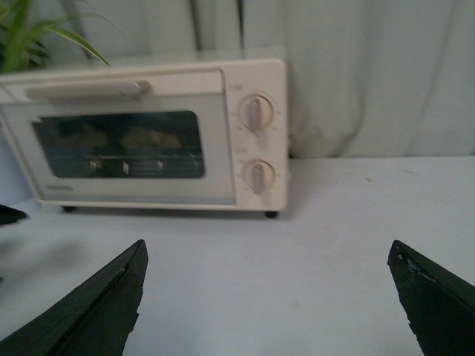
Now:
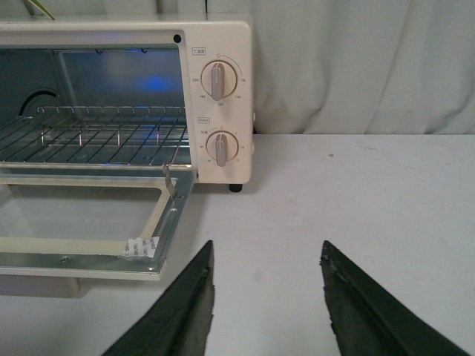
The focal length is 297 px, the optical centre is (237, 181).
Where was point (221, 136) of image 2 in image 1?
[258, 166]
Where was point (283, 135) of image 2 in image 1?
[319, 159]
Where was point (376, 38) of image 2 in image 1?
[413, 62]
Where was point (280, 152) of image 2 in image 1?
[316, 177]
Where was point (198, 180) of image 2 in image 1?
[235, 207]
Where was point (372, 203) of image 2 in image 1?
[415, 231]
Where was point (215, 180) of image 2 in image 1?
[252, 207]
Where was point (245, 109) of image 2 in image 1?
[280, 139]
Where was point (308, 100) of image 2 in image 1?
[343, 125]
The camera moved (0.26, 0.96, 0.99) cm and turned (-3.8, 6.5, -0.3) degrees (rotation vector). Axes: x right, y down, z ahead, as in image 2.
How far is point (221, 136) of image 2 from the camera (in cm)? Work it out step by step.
In image 1: (258, 166)
Lens distortion: small
With the camera's turn undone = (258, 166) rotated by (3.8, -6.5, 0.3) degrees = (224, 146)
Parallax in y = 146 - 136 = 10 px
Pixels from centre = 146 - 181 = -35 px
Depth = (focal length * move down - pixels from centre * move ahead) / parallax = (297 * 0.96 - (-35) * 0.99) / 10 = (285.12 - (-34.65)) / 10 = 319.77 / 10 = 32.0 cm
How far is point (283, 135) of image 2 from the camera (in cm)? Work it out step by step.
In image 1: (319, 159)
Lens distortion: small
With the camera's turn undone = (319, 159) rotated by (3.8, -6.5, 0.3) degrees = (284, 140)
Parallax in y = 140 - 135 = 5 px, too small to triangulate
Depth by eye ~ 56.6 cm
